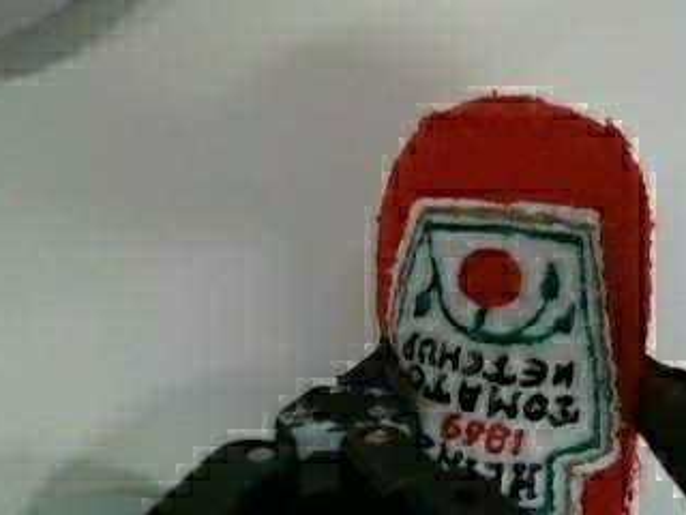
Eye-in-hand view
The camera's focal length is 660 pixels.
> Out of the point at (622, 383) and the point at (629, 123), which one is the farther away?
My answer is the point at (629, 123).
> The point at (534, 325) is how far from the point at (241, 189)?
About 11 centimeters apart.
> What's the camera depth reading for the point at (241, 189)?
It's about 21 centimeters away.
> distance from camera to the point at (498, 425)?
Somewhere near 15 centimeters.
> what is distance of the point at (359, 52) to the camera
I'd say 22 centimeters.
